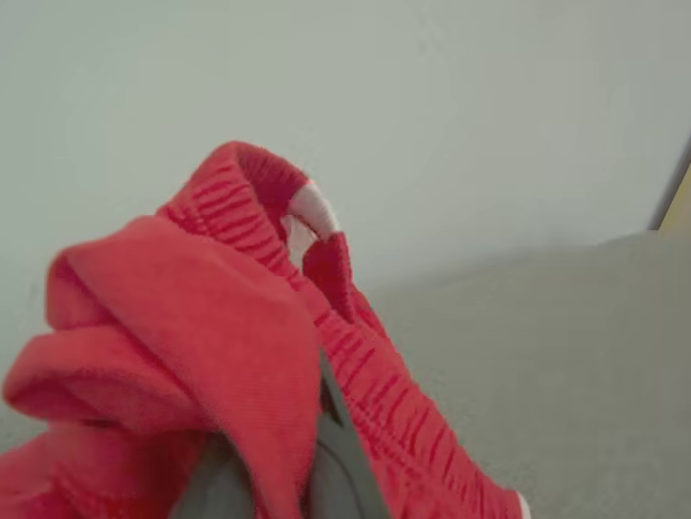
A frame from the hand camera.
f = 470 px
Compute the depth of the surface at x=204, y=46 in camera coordinates.
Answer: Approximately 13.0 inches.
Depth estimate for the surface at x=80, y=125, please.
Answer: Approximately 11.8 inches.
Which is the far one, the surface at x=369, y=82 or the surface at x=679, y=128?
Answer: The surface at x=679, y=128.
I want to know how far the surface at x=541, y=216 is from the camera.
Answer: Approximately 25.4 inches.
what is distance between the surface at x=679, y=128 and the surface at x=541, y=216
Answer: Approximately 10.4 inches.
how far the surface at x=80, y=125 from the surface at x=565, y=191
Answer: Approximately 22.4 inches.
